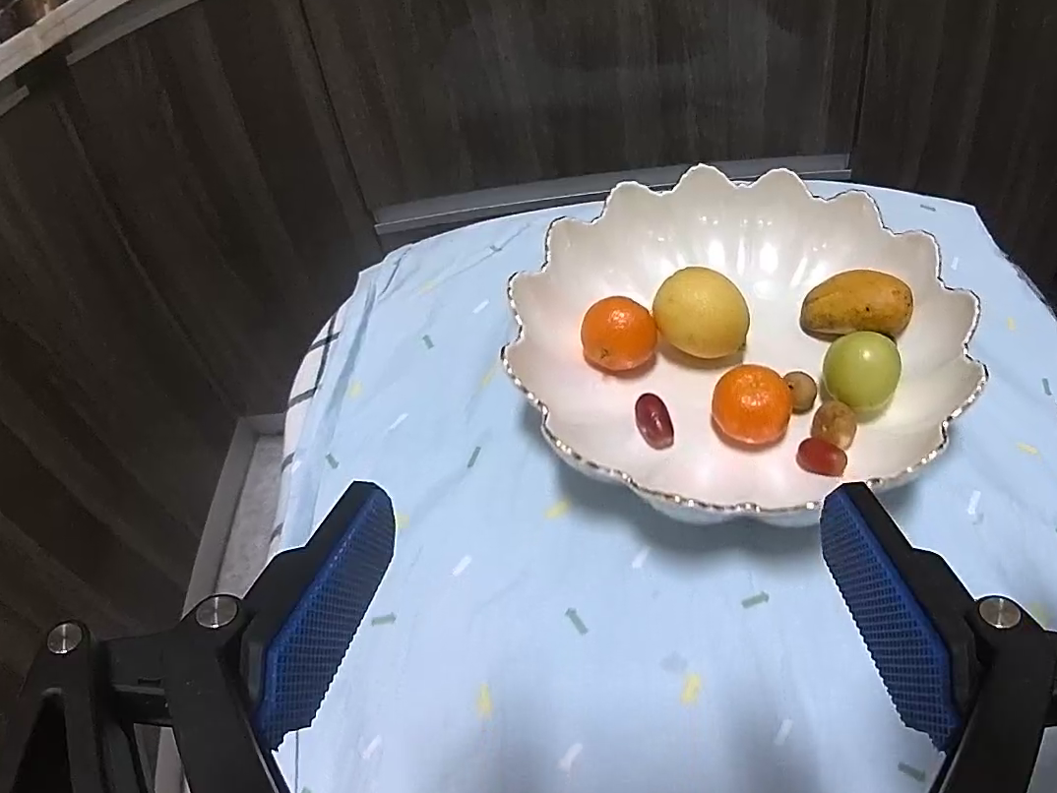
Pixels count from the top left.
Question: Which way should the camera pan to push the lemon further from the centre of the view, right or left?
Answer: Left.

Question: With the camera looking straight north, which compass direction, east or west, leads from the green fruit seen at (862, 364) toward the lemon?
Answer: West.

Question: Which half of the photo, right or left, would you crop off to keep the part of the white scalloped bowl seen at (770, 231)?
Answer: Left.

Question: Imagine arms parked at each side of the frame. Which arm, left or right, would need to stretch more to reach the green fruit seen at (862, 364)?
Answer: Left.

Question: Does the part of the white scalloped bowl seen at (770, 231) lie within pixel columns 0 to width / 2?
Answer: No.

